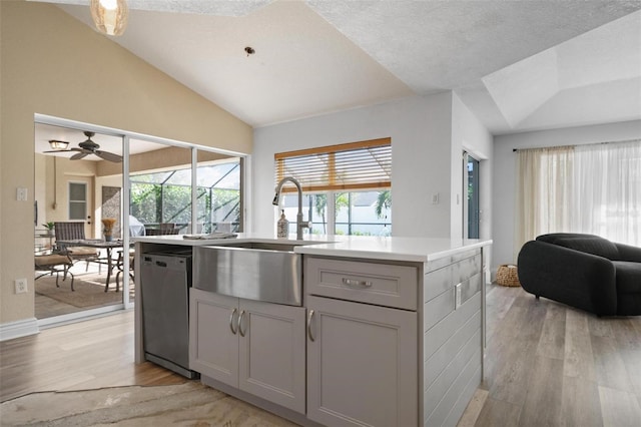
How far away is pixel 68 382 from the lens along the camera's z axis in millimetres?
2273

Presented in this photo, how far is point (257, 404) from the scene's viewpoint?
196 centimetres

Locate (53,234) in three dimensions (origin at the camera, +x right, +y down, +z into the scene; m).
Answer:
(-2.65, 0.20, 3.65)

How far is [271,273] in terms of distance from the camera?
183 cm

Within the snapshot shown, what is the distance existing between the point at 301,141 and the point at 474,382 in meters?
3.93

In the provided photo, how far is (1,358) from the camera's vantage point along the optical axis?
2.67m

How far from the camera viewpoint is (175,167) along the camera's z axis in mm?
4801

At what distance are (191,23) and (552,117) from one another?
4852 mm

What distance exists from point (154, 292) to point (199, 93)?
3300mm

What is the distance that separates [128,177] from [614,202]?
6335 millimetres

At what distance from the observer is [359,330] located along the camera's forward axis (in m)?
1.54

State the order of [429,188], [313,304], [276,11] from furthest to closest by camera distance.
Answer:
[429,188] > [276,11] > [313,304]

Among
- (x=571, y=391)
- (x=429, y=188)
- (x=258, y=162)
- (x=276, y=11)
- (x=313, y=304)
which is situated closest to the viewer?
(x=313, y=304)

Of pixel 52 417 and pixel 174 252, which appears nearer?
pixel 52 417

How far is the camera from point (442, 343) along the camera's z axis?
1600 mm

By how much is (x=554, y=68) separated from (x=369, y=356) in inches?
169

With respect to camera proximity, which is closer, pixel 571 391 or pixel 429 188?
pixel 571 391

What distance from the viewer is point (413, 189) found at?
14.0ft

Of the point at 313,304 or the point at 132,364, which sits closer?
the point at 313,304

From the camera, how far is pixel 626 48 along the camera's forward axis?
3631mm

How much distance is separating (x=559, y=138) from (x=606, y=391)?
14.5 feet

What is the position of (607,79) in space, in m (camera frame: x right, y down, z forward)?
(3.46, -1.61, 4.43)

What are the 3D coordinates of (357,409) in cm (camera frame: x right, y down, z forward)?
(15, 83, 155)
